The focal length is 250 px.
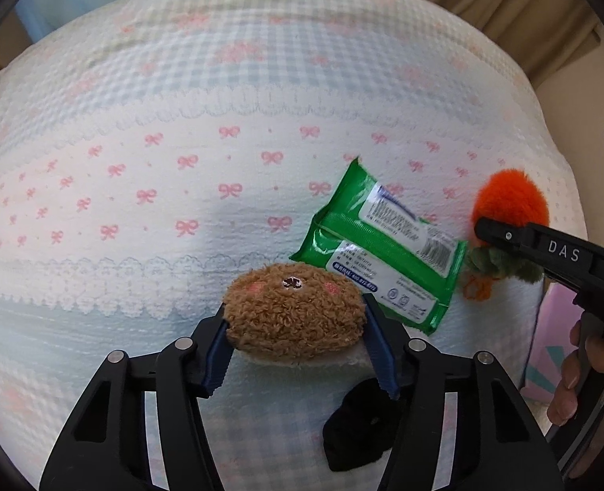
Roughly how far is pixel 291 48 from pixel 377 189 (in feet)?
0.591

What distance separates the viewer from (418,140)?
0.606 ft

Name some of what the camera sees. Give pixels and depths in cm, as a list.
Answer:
- green packet (381, 246): 13.0 cm
- brown plush toy (294, 314): 9.2 cm
- black cloth (359, 429): 11.3 cm
- bedspread (182, 111): 14.8 cm

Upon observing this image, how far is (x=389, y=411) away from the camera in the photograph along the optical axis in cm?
11.8

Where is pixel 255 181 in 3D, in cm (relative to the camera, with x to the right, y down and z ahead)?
(-2.9, -3.9, 14.5)

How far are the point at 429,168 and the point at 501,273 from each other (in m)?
0.103

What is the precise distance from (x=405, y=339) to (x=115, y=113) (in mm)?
248

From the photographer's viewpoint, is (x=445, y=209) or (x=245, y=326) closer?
(x=245, y=326)

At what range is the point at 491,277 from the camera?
139 mm

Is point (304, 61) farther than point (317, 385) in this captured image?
Yes

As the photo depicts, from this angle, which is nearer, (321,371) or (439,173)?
(321,371)

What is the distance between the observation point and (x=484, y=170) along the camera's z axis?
0.196m

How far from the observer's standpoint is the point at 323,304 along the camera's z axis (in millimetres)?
95

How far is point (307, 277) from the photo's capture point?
0.341 ft

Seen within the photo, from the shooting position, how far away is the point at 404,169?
17.2cm

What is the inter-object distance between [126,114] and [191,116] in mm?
64

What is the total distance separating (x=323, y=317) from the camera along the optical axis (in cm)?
9.4

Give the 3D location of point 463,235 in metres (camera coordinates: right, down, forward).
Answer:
(0.132, -0.007, 0.170)
